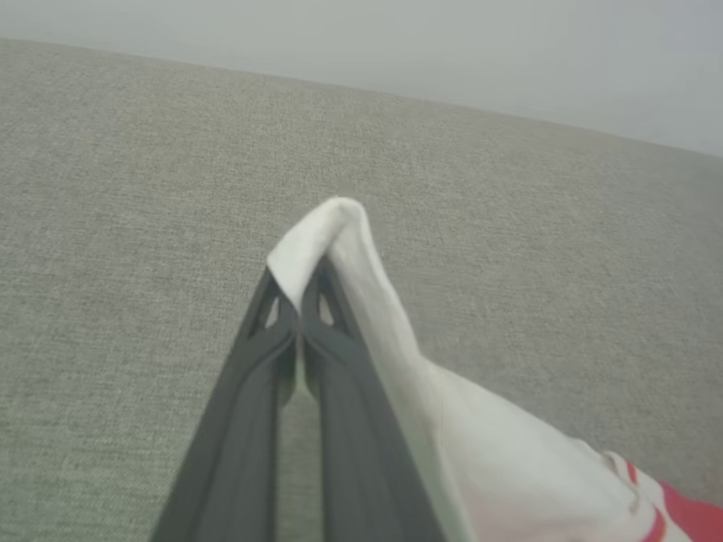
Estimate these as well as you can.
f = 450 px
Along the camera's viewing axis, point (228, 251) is 7.8in out.
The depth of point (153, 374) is 6.1in.
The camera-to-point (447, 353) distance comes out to 7.5in.
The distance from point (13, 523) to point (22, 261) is 3.9in.
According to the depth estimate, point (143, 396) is 5.9in from the camera.
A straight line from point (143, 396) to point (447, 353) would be 4.6in long.
